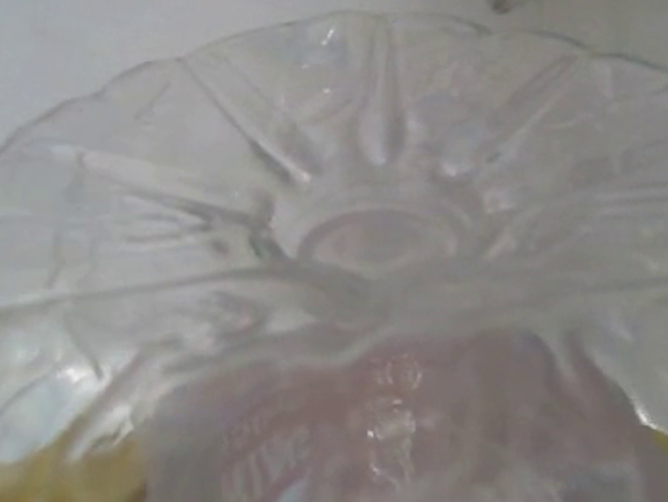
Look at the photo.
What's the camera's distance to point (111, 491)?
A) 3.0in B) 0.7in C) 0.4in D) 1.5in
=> A) 3.0in
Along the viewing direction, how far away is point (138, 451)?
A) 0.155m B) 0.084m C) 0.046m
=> B) 0.084m
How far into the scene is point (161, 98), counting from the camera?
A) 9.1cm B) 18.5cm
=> B) 18.5cm
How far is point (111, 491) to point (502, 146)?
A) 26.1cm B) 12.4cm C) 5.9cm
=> B) 12.4cm
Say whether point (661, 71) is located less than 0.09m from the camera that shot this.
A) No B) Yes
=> A) No
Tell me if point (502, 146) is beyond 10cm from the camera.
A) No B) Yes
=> B) Yes
